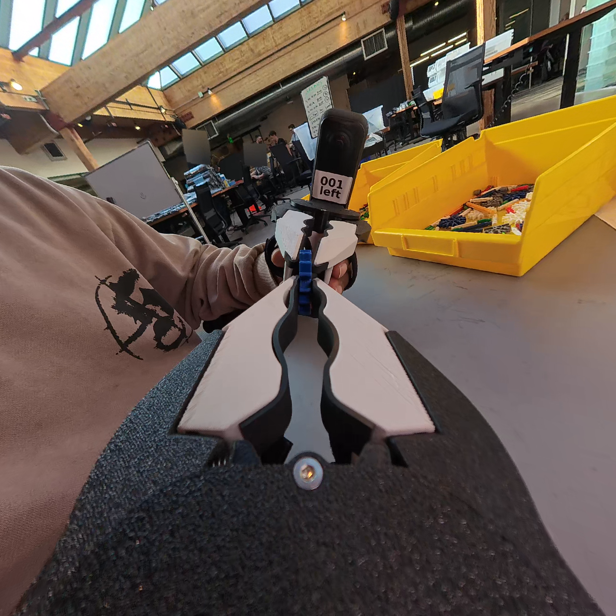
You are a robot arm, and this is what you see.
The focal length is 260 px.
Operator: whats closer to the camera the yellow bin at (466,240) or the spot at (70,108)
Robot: yellow bin at (466,240)
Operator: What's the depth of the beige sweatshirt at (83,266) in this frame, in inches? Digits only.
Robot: 11.2
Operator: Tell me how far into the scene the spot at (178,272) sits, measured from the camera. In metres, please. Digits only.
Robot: 0.410
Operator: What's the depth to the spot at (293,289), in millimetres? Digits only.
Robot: 122
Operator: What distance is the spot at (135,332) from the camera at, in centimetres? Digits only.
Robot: 29.6
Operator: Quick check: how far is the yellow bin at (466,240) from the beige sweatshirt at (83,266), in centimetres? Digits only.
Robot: 41.7
